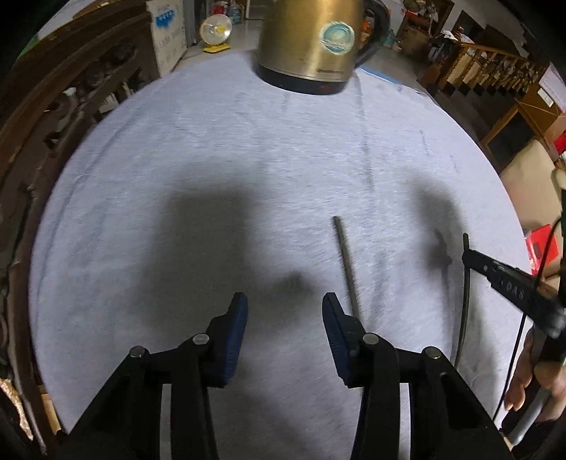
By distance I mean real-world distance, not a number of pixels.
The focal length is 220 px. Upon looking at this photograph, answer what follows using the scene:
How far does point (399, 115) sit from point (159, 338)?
0.416 meters

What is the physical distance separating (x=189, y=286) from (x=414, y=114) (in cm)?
42.4

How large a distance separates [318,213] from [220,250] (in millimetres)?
85

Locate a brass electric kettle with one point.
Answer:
(311, 39)

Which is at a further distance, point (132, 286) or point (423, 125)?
point (423, 125)

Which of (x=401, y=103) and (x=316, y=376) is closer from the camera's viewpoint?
(x=316, y=376)

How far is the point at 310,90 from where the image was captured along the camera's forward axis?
0.801 ft

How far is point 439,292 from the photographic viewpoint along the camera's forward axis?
0.558 feet

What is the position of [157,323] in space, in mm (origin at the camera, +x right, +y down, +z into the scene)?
(-91, 59, 132)

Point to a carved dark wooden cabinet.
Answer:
[43, 105]

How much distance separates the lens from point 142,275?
142 millimetres

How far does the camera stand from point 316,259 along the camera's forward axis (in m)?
0.165

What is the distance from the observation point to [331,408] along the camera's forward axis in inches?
4.94

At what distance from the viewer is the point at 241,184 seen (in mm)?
180

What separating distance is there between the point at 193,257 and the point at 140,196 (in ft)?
0.273

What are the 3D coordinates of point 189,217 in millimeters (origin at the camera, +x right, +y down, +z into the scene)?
(-76, -21, 164)

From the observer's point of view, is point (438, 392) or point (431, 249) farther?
point (431, 249)

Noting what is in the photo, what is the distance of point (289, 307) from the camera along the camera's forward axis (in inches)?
5.90

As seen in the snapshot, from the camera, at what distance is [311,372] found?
0.135 metres
